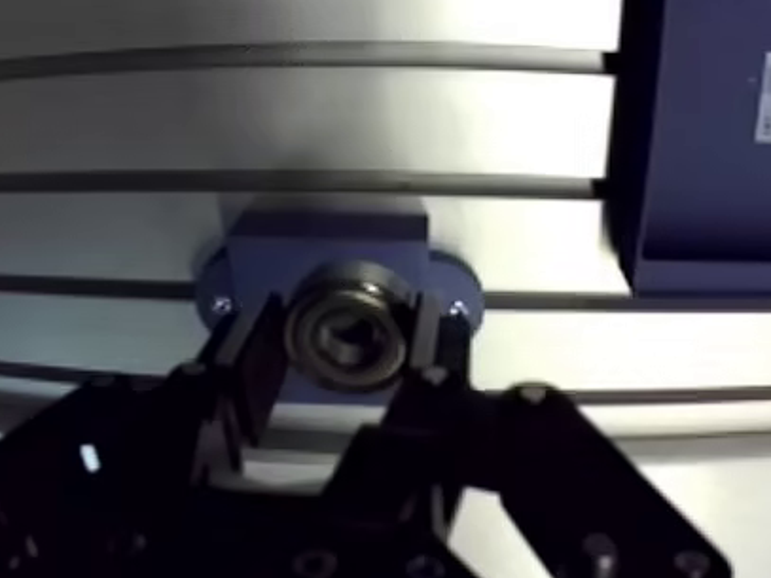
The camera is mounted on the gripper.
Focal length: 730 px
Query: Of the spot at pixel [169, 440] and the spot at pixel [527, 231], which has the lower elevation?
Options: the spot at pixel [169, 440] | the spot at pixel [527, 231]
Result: the spot at pixel [527, 231]
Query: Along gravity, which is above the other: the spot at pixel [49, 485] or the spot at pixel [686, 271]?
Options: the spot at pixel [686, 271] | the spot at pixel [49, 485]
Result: the spot at pixel [49, 485]
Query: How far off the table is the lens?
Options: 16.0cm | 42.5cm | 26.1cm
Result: 26.1cm
